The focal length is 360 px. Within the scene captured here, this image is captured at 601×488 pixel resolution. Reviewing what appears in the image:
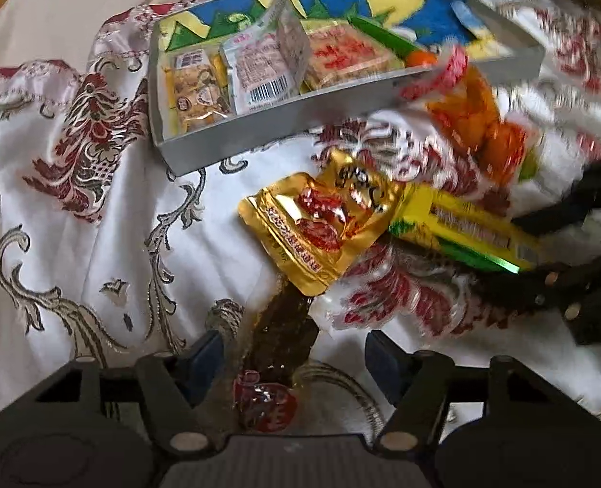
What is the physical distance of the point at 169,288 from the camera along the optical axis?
0.611 ft

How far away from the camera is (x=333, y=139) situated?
239mm

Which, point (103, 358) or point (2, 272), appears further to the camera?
point (2, 272)

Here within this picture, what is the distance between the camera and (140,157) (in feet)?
0.750

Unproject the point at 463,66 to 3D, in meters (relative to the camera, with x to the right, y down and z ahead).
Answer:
(0.109, -0.118, 0.198)

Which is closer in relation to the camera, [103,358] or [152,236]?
[103,358]

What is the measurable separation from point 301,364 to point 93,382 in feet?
0.353

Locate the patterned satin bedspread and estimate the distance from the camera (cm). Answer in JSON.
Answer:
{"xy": [27, 206], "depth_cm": 19.3}

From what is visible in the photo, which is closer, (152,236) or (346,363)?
(346,363)

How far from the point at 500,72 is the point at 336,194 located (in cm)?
20.8

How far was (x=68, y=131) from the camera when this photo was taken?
0.258m

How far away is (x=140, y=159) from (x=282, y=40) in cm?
16.2

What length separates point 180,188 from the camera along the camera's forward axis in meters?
0.240

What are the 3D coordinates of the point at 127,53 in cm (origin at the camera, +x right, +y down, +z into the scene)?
(-19.3, -21.6, 32.7)

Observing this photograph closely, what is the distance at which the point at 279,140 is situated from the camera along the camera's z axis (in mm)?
250

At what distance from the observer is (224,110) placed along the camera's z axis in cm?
24.7

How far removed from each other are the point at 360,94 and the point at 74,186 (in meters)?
0.228

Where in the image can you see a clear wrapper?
(282, 331)

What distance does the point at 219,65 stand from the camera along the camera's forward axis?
0.938 ft
